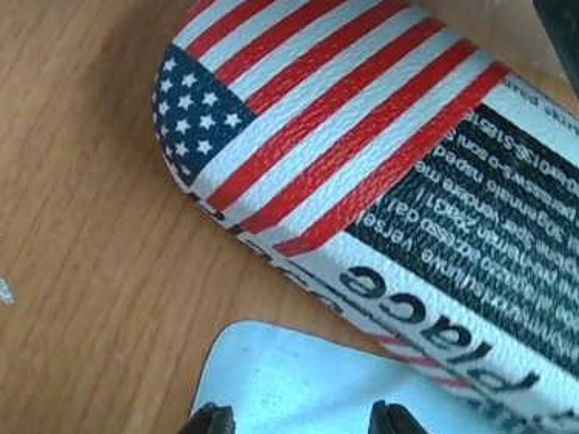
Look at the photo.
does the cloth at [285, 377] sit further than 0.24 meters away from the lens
No.
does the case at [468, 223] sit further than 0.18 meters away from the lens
No.
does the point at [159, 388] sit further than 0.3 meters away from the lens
No.
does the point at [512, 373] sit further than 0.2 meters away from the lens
No.
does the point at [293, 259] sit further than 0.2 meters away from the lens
No.
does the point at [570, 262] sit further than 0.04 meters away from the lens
Yes.
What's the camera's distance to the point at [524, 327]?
0.10 meters.
